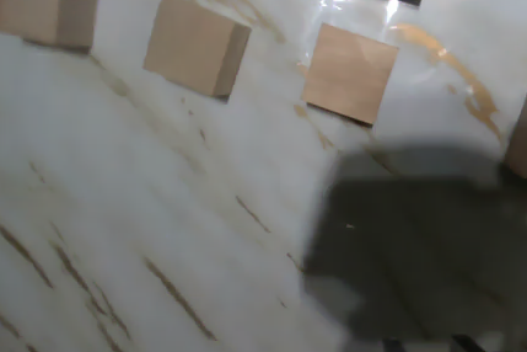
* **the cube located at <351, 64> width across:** 1.9 in
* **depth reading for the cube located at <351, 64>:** 13.8 in
